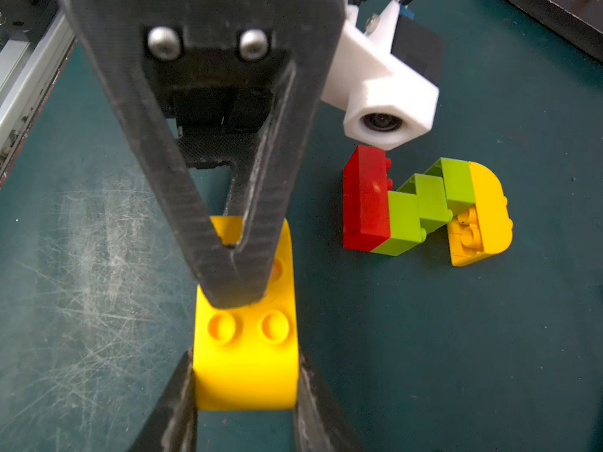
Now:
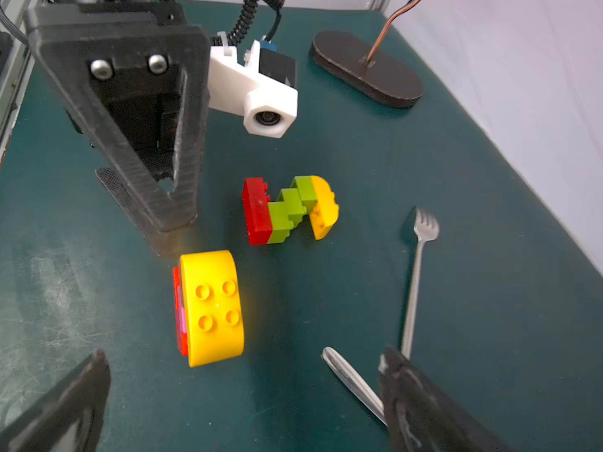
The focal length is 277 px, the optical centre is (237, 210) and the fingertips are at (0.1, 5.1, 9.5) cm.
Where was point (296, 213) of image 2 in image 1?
[434, 218]
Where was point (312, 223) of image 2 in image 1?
[451, 236]
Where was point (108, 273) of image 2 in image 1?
[145, 237]
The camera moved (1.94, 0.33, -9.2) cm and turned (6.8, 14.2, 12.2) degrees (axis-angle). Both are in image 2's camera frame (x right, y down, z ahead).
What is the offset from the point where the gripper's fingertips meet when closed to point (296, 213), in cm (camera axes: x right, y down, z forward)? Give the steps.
Match in image 1: (434, 218)
Lens distortion: small
Corrected for the turn = (434, 218) rotated by (-6.8, -14.2, -12.2) degrees = (346, 218)
Shift in x = 346 − 296 = 50 px
Pixels from centre = 346 − 237 = 109 px
Depth = (focal length × move right − pixels from centre × move ahead) / shift = (277 × 1.94 − 109 × (-9.2)) / 50 = (537.38 − (-1002.8)) / 50 = 1540.18 / 50 = 30.8 cm
Right of the camera = (x − centre x) × depth / focal length = (296 − 237) × 30.8 / 277 = 6.6 cm
Down from the camera = (y − centre y) × depth / focal length = (213 − 210) × 30.8 / 277 = 0.3 cm
From the fingertips = (right, down, depth) − fingertips = (6.6, 0.3, 30.8) − (0.1, 5.1, 9.5) = (6.5, -4.8, 21.3) cm
Between the fingers? no
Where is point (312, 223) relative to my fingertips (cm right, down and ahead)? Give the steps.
Match in image 1: (451, 236)
Lens distortion: small
Corrected for the turn = (451, 236) rotated by (-6.8, -14.2, -12.2) degrees = (363, 230)
Shift in x = 363 − 312 = 51 px
Pixels from centre = 363 − 237 = 126 px
Depth = (focal length × move right − pixels from centre × move ahead) / shift = (277 × 1.94 − 126 × (-9.2)) / 51 = (537.38 − (-1159.2)) / 51 = 1696.58 / 51 = 33.3 cm
Right of the camera ≈ 9.0 cm
Down from the camera ≈ 1.4 cm
From the fingertips = (right, down, depth) − fingertips = (9.0, 1.4, 33.3) − (0.1, 5.1, 9.5) = (8.9, -3.7, 23.8) cm
Between the fingers? no
